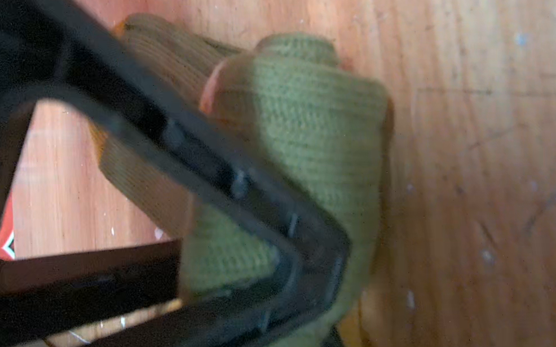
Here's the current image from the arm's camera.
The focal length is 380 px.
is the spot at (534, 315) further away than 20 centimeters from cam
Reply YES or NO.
NO
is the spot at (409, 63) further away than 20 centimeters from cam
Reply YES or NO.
NO
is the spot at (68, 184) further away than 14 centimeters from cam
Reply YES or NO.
YES
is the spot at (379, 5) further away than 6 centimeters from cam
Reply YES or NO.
YES
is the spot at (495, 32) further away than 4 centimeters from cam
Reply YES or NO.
YES
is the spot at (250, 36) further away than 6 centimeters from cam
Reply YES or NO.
YES
